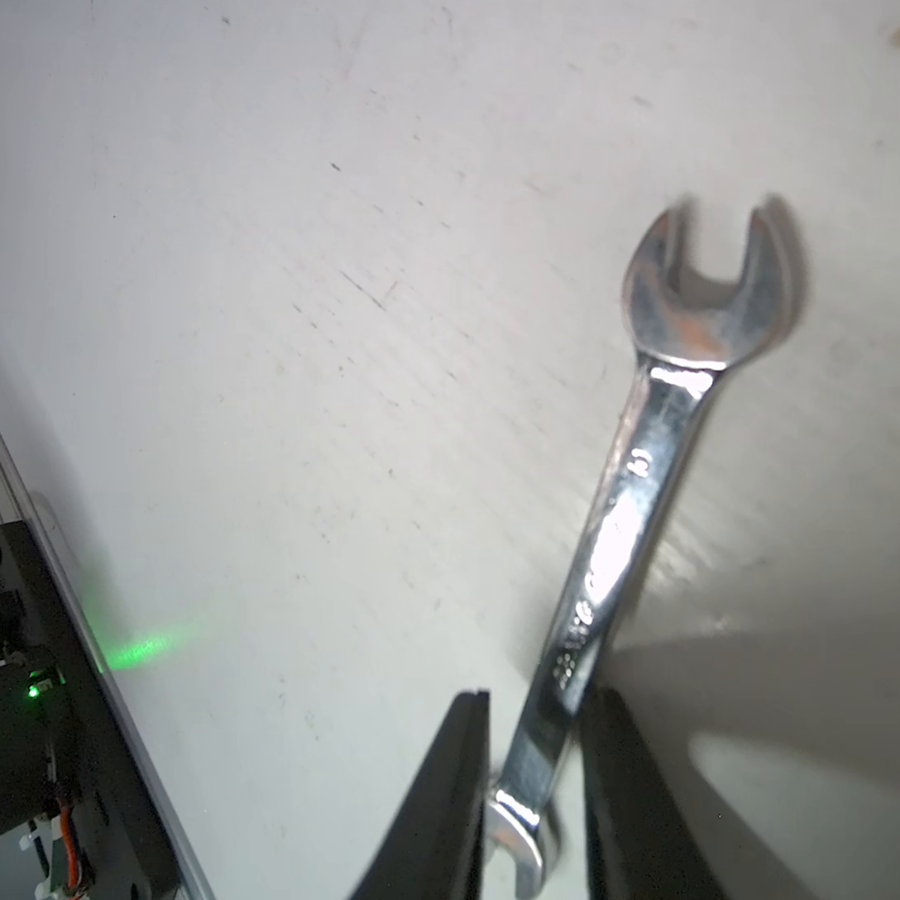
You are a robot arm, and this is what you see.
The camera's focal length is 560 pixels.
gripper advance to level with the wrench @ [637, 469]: 0.008 meters.
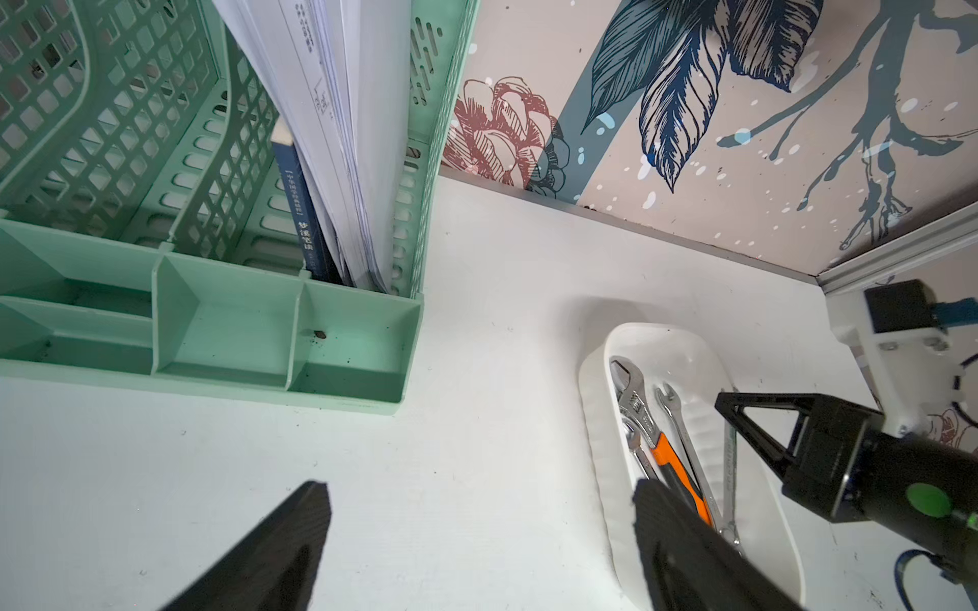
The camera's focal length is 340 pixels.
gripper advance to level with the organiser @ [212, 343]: 0.153 meters.
